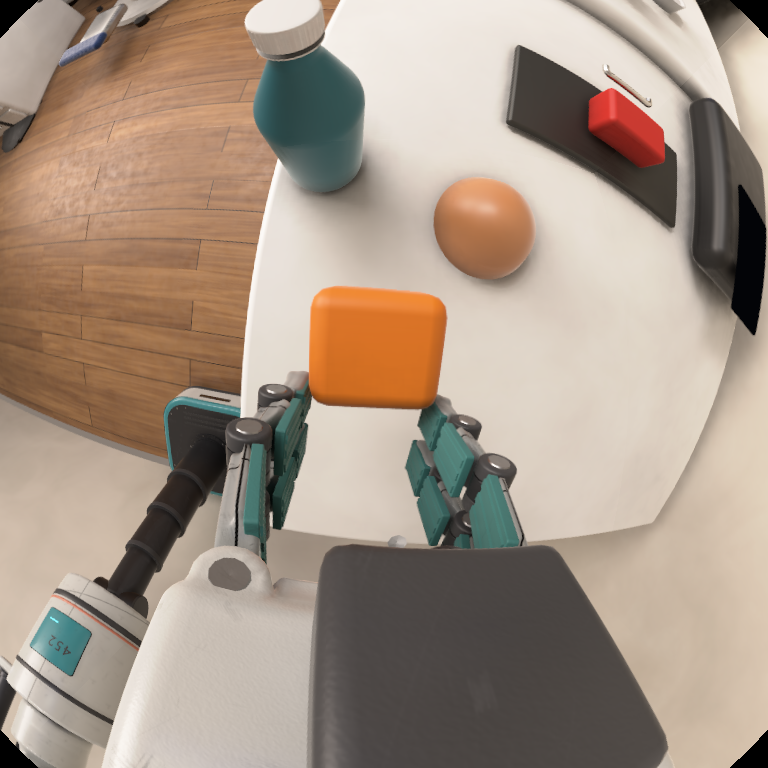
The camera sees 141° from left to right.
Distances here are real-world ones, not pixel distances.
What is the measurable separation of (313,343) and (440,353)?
0.053 meters

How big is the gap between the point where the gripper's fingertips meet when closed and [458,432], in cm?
4.7

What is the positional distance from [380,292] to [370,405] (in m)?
0.048

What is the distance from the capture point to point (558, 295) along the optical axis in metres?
0.304

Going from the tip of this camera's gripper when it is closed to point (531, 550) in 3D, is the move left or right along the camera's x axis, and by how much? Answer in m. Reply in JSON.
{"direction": "right", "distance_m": 0.028}

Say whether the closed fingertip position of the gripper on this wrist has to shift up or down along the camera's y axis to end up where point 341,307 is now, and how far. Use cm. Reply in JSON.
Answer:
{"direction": "up", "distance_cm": 5.7}

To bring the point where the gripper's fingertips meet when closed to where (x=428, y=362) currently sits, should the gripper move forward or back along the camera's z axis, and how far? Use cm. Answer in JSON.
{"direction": "back", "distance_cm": 2.0}

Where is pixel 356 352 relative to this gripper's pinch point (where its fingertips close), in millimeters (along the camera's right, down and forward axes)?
(-1, -40, -24)

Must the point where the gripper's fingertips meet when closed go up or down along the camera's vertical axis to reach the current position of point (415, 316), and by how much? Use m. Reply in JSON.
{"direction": "up", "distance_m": 0.054}

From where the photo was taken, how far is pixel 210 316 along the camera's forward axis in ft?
3.736

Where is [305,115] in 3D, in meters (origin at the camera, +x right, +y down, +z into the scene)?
(-0.042, -0.144, 0.120)

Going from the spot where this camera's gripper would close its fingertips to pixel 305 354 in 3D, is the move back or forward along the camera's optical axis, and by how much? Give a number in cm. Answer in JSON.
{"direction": "forward", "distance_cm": 15.8}

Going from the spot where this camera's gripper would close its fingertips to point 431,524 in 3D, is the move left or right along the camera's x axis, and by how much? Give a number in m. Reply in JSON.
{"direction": "right", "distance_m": 0.029}

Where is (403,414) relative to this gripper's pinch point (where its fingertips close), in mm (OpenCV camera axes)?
(31, 5, 189)

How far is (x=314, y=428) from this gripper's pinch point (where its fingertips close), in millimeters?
199

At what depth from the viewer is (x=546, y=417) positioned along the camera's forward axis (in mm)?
355

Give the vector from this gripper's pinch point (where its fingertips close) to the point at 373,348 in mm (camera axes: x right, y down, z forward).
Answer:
(5, -42, -24)

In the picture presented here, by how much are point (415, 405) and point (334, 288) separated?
0.196 ft

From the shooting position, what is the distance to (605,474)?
40.7cm

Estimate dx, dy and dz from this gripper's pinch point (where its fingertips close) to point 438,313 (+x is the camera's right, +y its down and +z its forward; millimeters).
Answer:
(32, -56, -25)
